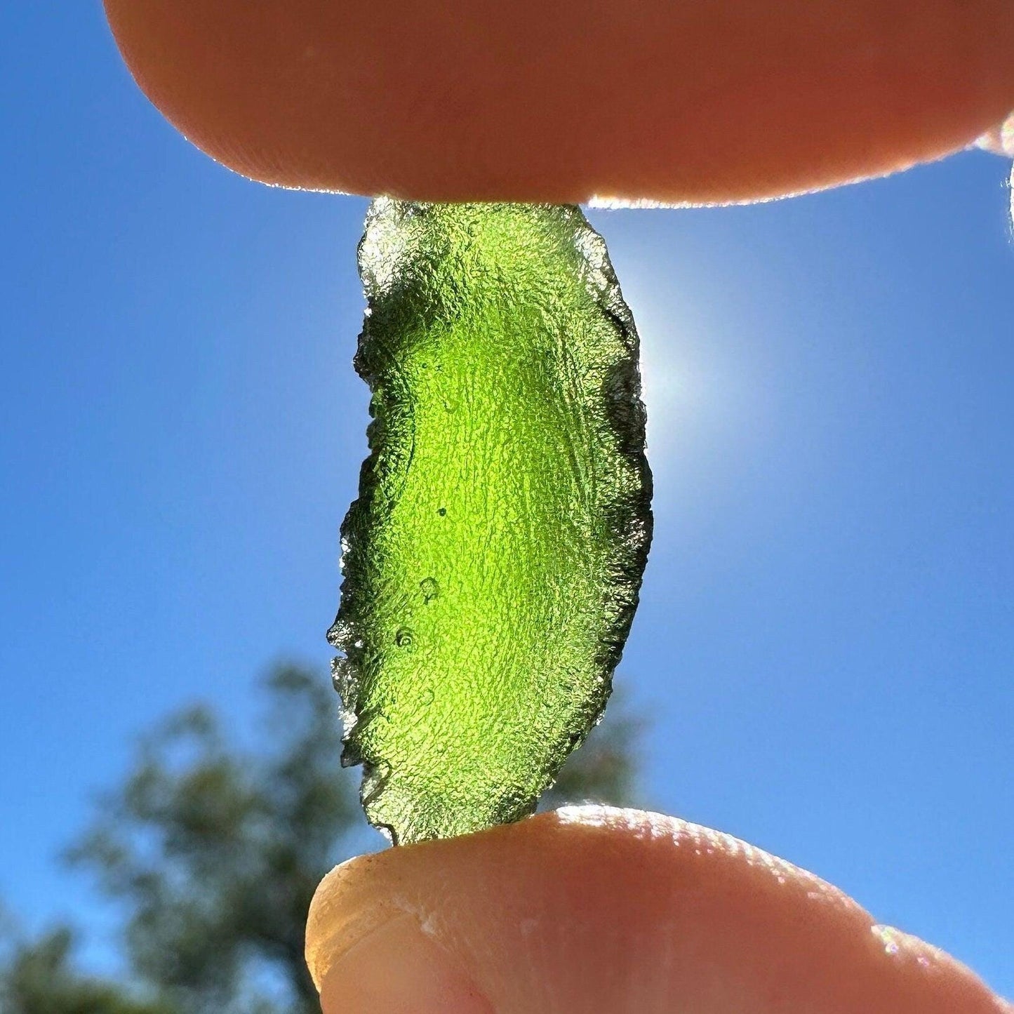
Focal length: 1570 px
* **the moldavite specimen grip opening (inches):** 0.5
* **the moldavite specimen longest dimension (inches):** 1.0
